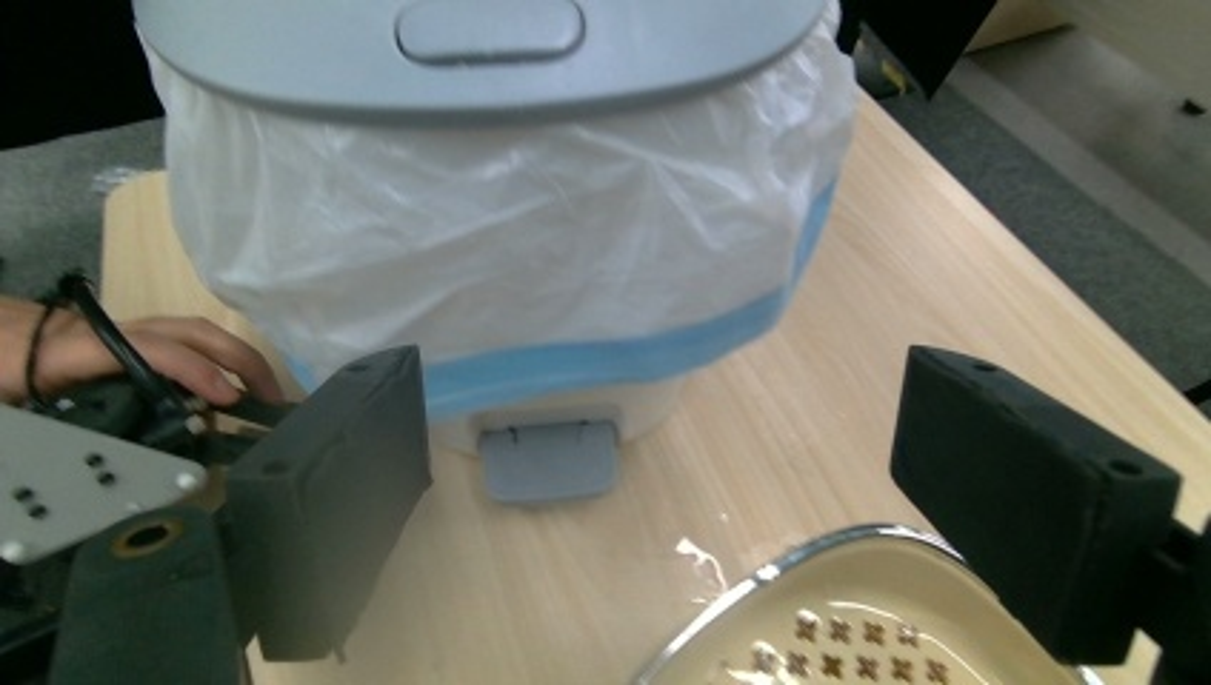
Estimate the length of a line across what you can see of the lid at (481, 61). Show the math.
Actual size ≈ 13.7 cm
Opposite edges: (167, 61), (769, 61)
Size in pixels = 769 - 167 = 602 px
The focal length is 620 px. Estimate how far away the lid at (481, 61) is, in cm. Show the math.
Distance from the camera = focal length × actual size / size in pixels = 620 × 13.7 / 602 = 14.1 cm
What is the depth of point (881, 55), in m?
1.55
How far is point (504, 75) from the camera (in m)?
0.13
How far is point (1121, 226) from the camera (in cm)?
131.8
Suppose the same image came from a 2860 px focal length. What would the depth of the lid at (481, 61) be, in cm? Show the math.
Distance from the camera = focal length × actual size / size in pixels = 2860 × 13.7 / 602 = 65.1 cm
